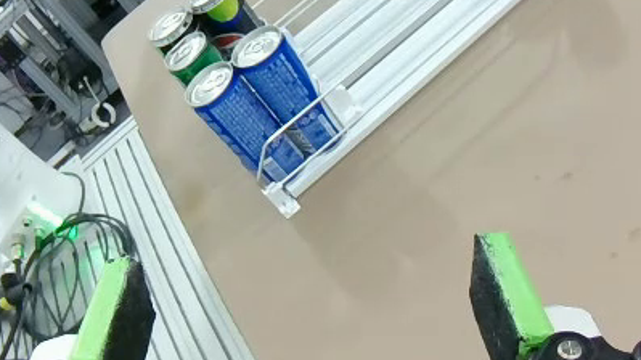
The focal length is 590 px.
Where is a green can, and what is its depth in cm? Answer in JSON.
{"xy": [195, 52], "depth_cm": 55.6}
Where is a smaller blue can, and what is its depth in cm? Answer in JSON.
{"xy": [265, 60], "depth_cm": 49.4}
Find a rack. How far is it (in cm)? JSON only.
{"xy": [376, 26], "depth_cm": 68.2}
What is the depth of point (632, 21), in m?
0.515
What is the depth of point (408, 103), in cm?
58.4
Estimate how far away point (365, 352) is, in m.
0.425
